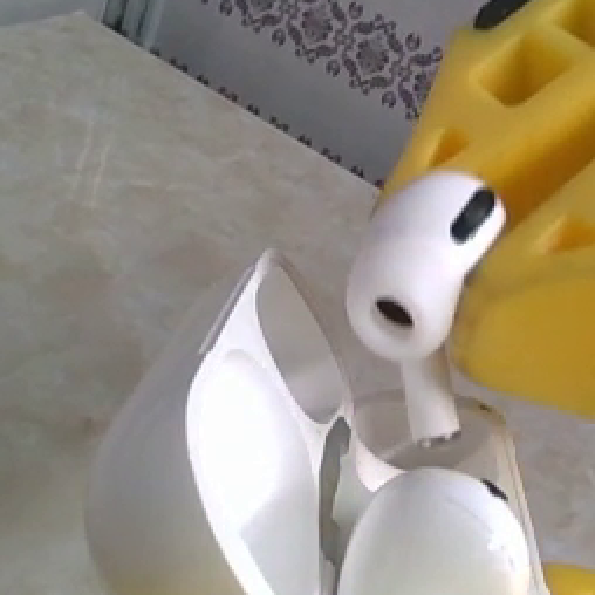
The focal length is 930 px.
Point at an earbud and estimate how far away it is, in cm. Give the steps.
Pixel: (434, 577)
Edges: (341, 575), (530, 587)
Apparent span = sqrt((530 - 341)^2 + (587 - 575)^2) = 189 px
True span ≈ 1.5 cm
Depth = focal length * true span / apparent span = 930 * 1.5 / 189 = 7.4 cm
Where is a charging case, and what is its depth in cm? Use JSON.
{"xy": [240, 462], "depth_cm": 7.1}
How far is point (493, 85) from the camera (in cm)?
12.1
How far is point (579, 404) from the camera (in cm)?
10.3
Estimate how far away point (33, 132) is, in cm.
62.7
